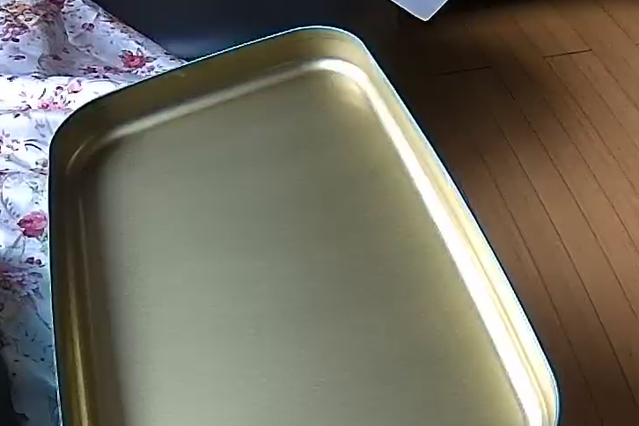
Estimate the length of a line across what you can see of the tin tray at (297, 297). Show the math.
Real size: about 20.3 cm
Opposite edges: (58, 372), (485, 236)
Size in pixels = sqrt((485 - 58)^2 + (372 - 236)^2) = 448 px
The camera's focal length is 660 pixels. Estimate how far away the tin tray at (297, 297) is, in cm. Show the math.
Depth = focal length * real size / size in pixels = 660 * 20.3 / 448 = 29.9 cm
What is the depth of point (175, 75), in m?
0.380
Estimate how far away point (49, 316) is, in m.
0.324
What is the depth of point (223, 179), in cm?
35.8
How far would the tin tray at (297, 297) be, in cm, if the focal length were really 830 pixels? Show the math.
Depth = focal length * real size / size in pixels = 830 * 20.3 / 448 = 37.6 cm
